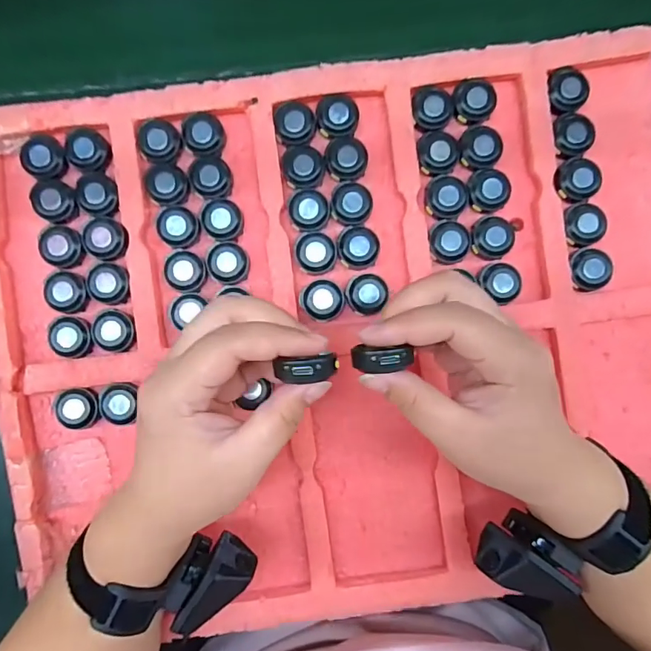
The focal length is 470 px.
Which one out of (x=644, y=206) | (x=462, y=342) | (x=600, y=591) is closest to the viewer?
(x=462, y=342)

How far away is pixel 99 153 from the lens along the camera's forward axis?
33.2cm

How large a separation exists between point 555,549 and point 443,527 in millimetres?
79

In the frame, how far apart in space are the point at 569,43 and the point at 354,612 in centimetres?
42.7

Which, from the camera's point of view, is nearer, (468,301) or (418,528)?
(468,301)

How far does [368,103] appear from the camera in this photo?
13.78 inches

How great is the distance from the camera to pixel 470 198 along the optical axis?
0.343m

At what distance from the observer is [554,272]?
33.8cm

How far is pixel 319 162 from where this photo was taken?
1.107ft

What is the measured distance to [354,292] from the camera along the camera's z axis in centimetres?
33.3

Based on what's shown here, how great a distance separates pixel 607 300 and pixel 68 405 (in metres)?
0.384

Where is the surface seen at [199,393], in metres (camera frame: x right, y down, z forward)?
(-0.054, 0.029, 0.198)

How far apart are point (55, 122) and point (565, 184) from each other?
1.184ft

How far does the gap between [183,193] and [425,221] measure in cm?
17.2

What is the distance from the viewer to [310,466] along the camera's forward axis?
0.325 metres

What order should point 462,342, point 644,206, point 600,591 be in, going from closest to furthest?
1. point 462,342
2. point 600,591
3. point 644,206

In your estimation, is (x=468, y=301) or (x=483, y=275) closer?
(x=468, y=301)

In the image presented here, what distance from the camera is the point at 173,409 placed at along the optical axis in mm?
196

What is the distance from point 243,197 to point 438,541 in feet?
0.937

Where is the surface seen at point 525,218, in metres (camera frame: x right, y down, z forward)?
(0.146, -0.078, 0.353)

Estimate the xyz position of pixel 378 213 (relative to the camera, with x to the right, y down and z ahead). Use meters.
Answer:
(0.039, -0.082, 0.352)

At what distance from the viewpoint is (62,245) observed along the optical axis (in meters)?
0.327
